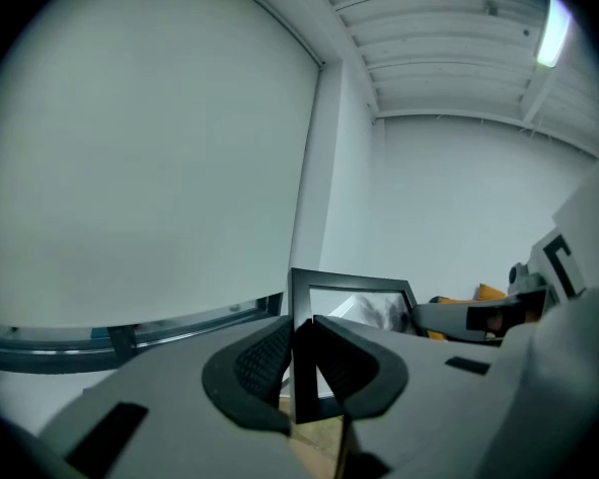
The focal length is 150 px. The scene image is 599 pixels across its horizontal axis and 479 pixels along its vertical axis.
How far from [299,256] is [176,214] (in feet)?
2.213

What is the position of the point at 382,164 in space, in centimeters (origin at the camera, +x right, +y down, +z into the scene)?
(95.7, -87.4, 153.8)

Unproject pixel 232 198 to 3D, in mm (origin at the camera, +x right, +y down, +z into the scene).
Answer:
(-277, -169, 596)

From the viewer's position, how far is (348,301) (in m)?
0.126

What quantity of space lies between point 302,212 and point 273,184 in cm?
26.1

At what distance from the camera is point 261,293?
792 mm

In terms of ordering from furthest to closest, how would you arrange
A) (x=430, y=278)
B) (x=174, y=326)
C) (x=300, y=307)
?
(x=430, y=278)
(x=174, y=326)
(x=300, y=307)

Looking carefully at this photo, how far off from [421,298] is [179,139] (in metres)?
2.112

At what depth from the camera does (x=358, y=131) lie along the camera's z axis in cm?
113.1

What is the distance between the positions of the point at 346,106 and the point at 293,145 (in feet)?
1.889

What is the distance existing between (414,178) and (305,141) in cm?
128.4

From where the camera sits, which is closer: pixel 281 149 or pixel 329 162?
pixel 281 149

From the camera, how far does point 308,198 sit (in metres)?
0.921

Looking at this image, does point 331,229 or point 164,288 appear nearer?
point 164,288

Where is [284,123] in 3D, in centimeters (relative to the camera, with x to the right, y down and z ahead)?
(-8.8, -66.0, 74.3)

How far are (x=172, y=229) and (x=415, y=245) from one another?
6.105 feet

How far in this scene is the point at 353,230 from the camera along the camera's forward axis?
122.0cm

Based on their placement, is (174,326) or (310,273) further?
(174,326)

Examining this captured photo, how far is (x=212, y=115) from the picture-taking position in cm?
45.1

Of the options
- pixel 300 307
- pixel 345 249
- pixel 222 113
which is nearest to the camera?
pixel 300 307

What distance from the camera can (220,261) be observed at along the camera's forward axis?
1.928 feet

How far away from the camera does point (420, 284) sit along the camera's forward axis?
1292 millimetres

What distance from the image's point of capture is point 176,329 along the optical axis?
62.9cm
